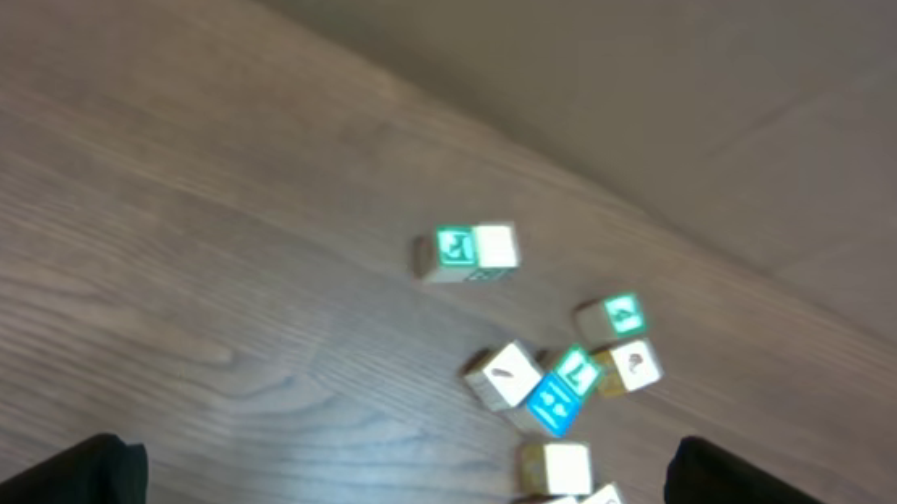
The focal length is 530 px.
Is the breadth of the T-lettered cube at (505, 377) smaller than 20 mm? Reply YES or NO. NO.
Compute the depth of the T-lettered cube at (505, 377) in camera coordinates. 0.335 m.
